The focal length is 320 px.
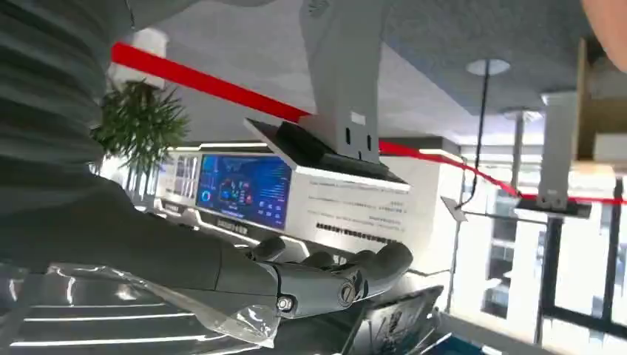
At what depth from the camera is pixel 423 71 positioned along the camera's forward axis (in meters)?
2.696

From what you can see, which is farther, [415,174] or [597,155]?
[415,174]

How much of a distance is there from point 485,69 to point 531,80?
410 mm

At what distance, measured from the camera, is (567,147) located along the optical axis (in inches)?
101.59

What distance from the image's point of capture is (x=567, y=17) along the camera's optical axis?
1.749 meters

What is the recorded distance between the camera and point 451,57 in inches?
93.51

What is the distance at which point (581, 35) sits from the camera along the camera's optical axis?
1895 mm

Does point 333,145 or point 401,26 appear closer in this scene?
point 333,145

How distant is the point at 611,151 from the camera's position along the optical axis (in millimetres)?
1719

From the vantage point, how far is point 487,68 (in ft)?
8.079

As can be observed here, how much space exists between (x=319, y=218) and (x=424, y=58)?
3.738 meters

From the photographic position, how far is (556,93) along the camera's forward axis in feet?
8.780

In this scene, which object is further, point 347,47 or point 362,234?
point 362,234

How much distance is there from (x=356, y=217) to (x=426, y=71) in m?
3.081

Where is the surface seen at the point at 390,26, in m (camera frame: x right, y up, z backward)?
(0.505, 1.012, -2.096)

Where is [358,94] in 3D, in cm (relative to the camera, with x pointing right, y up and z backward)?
(13.5, 26.2, -97.9)

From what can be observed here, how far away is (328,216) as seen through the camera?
5648 millimetres

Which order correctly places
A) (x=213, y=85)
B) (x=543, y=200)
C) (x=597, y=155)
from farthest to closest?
1. (x=543, y=200)
2. (x=597, y=155)
3. (x=213, y=85)

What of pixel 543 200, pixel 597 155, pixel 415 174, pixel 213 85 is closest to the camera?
pixel 213 85

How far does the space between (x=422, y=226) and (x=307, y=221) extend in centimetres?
206.5

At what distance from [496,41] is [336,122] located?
1.785 meters

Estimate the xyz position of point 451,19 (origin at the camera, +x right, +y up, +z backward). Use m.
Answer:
(0.829, 0.967, -1.915)

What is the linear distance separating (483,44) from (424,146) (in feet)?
9.930
